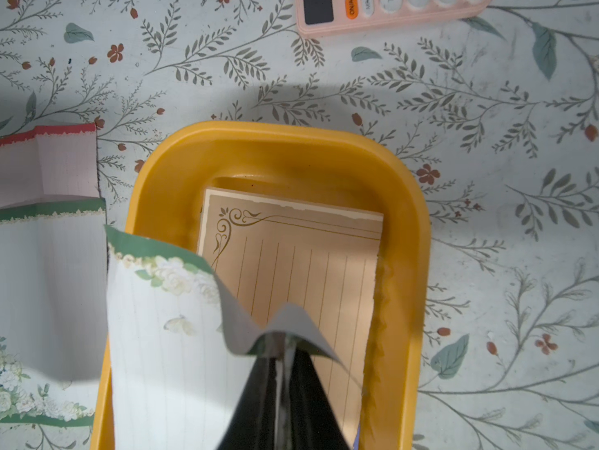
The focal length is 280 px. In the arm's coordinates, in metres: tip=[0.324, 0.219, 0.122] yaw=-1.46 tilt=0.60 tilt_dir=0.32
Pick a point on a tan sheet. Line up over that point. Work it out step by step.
Tan sheet: pixel (313, 266)
Spot straight below the gripper: (288, 367)
Gap right in the image: about 0.004 m
Gap up in the image: about 0.026 m
Image right, in the arm's axes = (cos(yaw), sin(yaw)) = (cos(-1.46), sin(-1.46)) = (0.111, -0.994)
Image up, in the arm's axes = (-sin(yaw), cos(yaw)) = (0.994, 0.111)
Move = gap right * image right + gap up * image up = 0.004 * (0.111, -0.994) + 0.026 * (0.994, 0.111) = (0.026, -0.001) m
New position = tip + move = (0.324, 0.219) + (0.026, -0.001) = (0.350, 0.218) m
Distance to move = sqrt(0.026^2 + (-0.001)^2) = 0.026 m
Lined up to begin with (within 0.02 m)? 0.026 >= 0.02, so no
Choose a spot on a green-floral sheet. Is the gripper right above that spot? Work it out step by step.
Green-floral sheet: pixel (160, 351)
Spot straight below the gripper: (288, 367)
Gap right in the image: about -0.055 m
Gap up in the image: about -0.002 m
Image right, in the arm's axes = (cos(yaw), sin(yaw)) = (cos(-1.46), sin(-1.46)) = (0.111, -0.994)
Image up, in the arm's axes = (-sin(yaw), cos(yaw)) = (0.994, 0.111)
Move = gap right * image right + gap up * image up = -0.055 * (0.111, -0.994) + (-0.002) * (0.994, 0.111) = (-0.008, 0.054) m
New position = tip + move = (0.324, 0.219) + (-0.008, 0.054) = (0.316, 0.273) m
Distance to move = sqrt((-0.008)^2 + 0.054^2) = 0.055 m
Lined up (within 0.02 m)? 0.055 >= 0.02, so no
